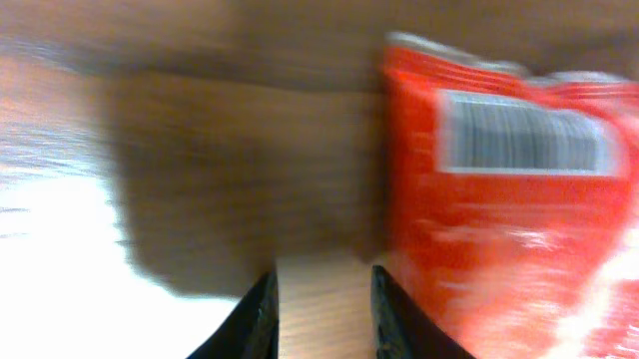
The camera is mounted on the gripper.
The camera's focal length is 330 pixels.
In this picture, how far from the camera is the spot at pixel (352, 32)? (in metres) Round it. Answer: 0.08
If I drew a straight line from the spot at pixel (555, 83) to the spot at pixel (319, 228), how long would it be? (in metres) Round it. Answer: 0.09
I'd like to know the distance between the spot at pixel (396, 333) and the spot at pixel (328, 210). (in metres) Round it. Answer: 0.04
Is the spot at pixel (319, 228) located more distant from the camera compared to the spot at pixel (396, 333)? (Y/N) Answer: Y.
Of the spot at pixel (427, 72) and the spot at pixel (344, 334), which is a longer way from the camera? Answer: spot at pixel (344, 334)
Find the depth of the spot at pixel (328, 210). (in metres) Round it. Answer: 0.10
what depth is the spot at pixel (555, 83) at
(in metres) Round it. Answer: 0.11
